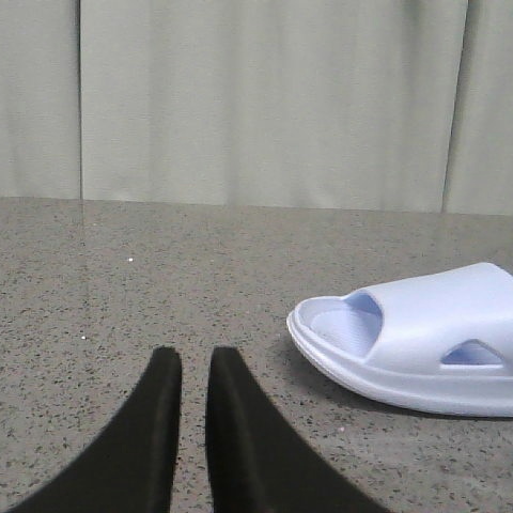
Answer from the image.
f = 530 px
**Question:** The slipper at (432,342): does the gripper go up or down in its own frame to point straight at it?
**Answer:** down

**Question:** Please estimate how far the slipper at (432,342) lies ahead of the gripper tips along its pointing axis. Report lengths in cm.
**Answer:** about 13.5 centimeters

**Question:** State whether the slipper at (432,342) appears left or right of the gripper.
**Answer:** right

